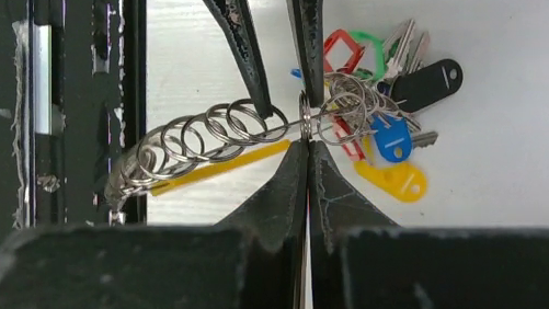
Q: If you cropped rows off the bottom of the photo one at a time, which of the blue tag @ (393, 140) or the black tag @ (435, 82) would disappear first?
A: the blue tag
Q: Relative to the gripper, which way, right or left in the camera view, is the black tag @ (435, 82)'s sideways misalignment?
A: right
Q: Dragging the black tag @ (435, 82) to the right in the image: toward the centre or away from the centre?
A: away from the centre
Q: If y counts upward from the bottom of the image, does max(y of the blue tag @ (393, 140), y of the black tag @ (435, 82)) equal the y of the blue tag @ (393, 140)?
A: no
